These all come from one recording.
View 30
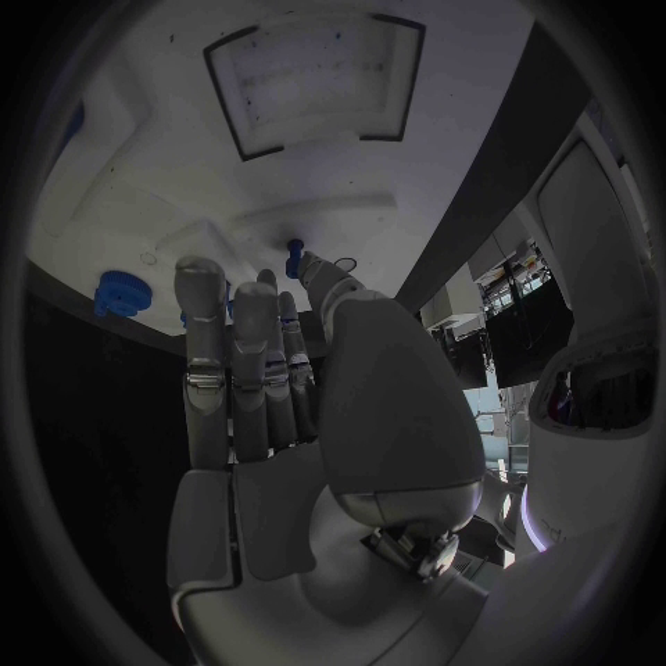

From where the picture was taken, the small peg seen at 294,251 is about 0.123m away.
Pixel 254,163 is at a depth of 0.077m.
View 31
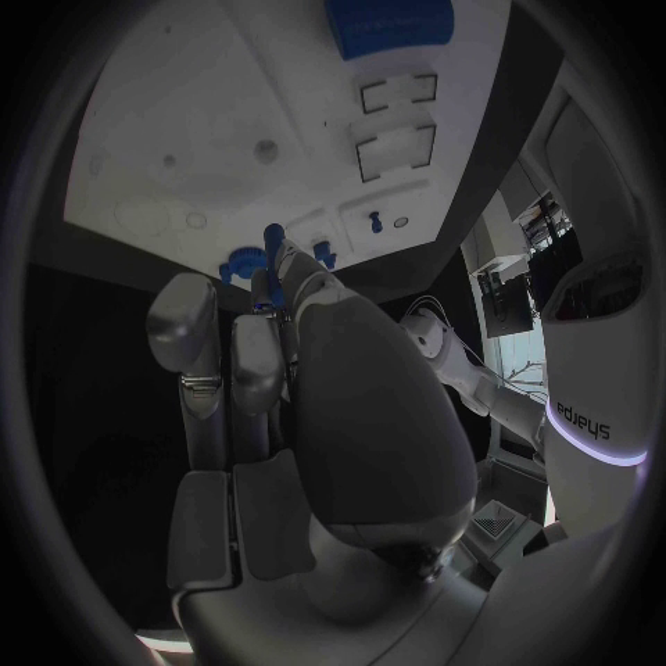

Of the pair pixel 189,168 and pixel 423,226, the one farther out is pixel 423,226.
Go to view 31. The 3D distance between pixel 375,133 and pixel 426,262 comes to 0.379m.
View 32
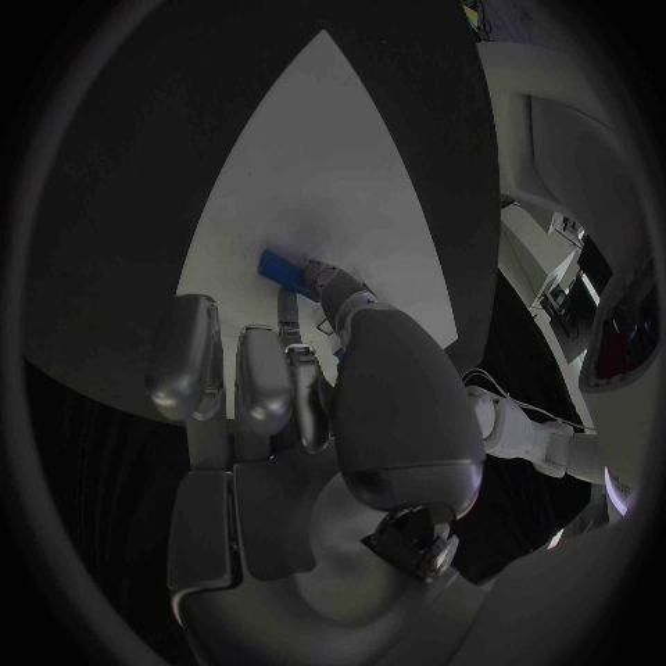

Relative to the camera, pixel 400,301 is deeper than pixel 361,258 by 0.054m.
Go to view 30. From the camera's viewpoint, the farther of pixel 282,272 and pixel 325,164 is pixel 282,272.
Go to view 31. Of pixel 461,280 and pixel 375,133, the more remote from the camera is pixel 461,280.
